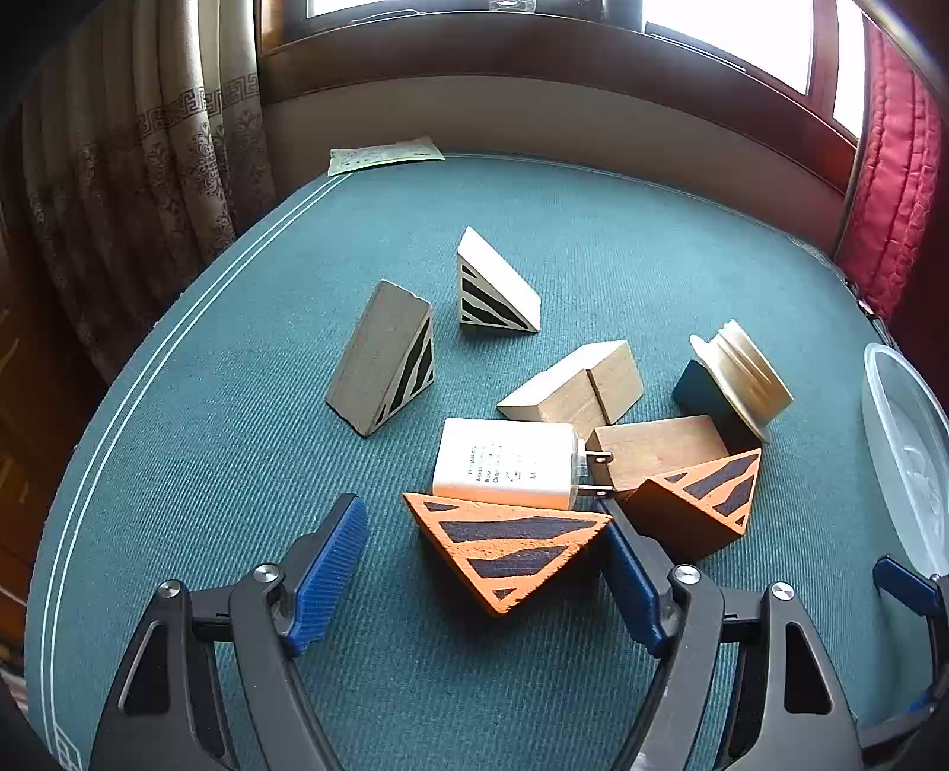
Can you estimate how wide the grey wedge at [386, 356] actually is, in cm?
Probably around 3.9 cm.
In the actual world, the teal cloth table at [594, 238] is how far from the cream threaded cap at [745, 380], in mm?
They're about 181 mm apart.
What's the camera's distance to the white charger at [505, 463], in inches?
That's 4.4 in.
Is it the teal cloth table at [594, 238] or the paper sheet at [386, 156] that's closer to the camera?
The teal cloth table is closer to the camera.
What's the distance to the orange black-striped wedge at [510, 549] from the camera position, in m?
0.083 m, roughly.
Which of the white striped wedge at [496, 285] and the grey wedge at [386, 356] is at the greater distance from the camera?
The white striped wedge is further.
